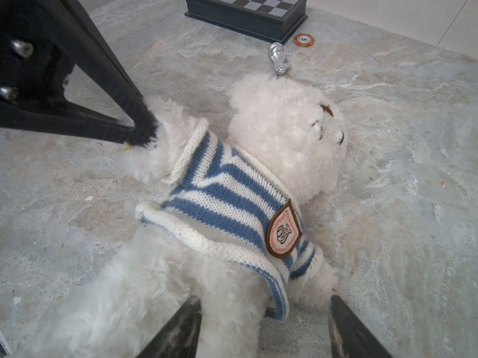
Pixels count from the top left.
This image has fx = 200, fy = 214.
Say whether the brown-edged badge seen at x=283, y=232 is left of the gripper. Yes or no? no
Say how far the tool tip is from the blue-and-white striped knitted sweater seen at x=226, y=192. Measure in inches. 2.6 inches
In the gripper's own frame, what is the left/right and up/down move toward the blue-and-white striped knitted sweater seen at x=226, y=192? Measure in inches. left by 0.8 inches, up by 1.1 inches
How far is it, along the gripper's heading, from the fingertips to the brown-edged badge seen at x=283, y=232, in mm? 57 millimetres
